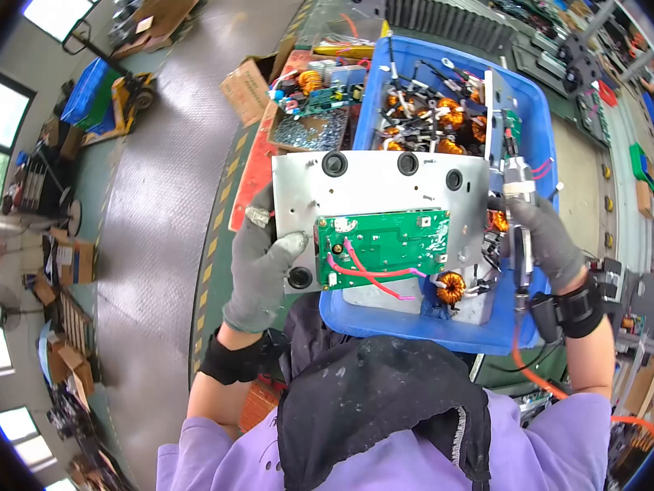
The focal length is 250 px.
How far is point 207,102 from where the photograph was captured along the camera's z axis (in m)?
1.52

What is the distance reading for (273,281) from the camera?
230 mm

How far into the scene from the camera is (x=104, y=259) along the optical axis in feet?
5.67

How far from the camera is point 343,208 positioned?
25.0cm

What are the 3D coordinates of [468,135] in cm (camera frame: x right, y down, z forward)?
(32.9, -25.6, 47.6)

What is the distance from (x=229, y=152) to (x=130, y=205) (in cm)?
102.6

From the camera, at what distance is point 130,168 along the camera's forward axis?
1.56 meters

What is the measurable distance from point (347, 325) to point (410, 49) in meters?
0.57

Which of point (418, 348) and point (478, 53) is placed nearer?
point (418, 348)

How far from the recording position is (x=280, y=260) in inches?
8.91

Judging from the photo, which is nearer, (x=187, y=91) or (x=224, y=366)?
(x=224, y=366)

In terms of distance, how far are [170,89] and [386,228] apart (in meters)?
2.35

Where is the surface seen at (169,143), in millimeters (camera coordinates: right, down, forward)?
(-1206, -763, 1518)

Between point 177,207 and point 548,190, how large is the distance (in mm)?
1859

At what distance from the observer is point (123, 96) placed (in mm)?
1229

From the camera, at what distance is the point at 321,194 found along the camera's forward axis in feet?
0.80

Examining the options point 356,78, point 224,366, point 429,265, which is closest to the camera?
point 224,366

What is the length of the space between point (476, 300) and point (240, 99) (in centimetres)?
113.5

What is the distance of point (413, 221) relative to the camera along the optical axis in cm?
26.0

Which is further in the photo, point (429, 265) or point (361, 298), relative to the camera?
point (361, 298)

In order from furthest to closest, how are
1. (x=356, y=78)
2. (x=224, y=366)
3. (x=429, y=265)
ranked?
1. (x=356, y=78)
2. (x=429, y=265)
3. (x=224, y=366)

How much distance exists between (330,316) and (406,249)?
0.17m

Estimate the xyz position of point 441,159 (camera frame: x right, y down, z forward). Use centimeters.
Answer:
(13.2, -10.0, 25.7)
